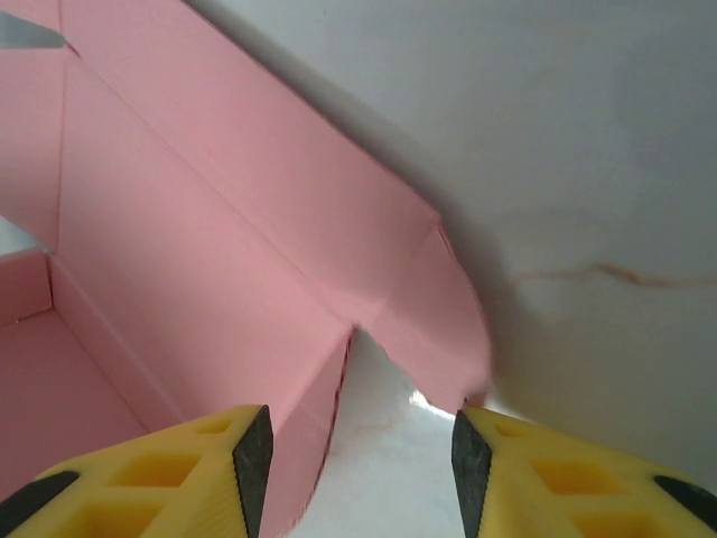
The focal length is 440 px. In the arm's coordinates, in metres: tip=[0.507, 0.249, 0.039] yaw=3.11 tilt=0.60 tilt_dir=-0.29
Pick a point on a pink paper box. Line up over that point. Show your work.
Pink paper box: pixel (225, 238)
Spot straight below the gripper: (406, 383)
Error right in the picture ≈ -0.061 m
Error up in the picture ≈ 0.029 m
Picture right, in the arm's axes = (cos(yaw), sin(yaw)) = (cos(3.11), sin(3.11)) = (-1.000, 0.032)
Picture up, in the arm's axes = (-sin(yaw), cos(yaw)) = (-0.032, -1.000)
Move = error right × picture right + error up × picture up = -0.061 × (-1.000, 0.032) + 0.029 × (-0.032, -1.000) = (0.060, -0.031) m
New position = tip + move = (0.507, 0.249) + (0.060, -0.031) = (0.567, 0.218) m
Length of the move = √(0.060² + (-0.031)²) = 0.068 m
Lined up before the move (within 0.02 m)? 0.068 ≥ 0.02, so no
